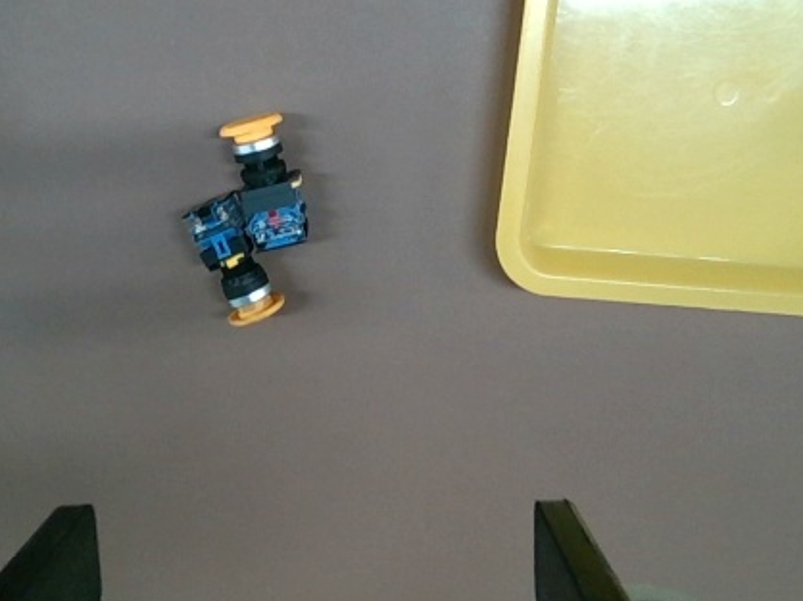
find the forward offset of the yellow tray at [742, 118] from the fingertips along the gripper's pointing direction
The gripper's remaining advance to be level with the yellow tray is 30.9 centimeters.
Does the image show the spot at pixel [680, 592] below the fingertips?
Yep.
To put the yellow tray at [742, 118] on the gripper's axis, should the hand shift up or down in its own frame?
To aim directly at the yellow tray at [742, 118], the end effector must shift, in its own frame, up.
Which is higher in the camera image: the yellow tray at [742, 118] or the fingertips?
The yellow tray at [742, 118] is higher in the camera image.
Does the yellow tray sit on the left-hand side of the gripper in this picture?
Nope.
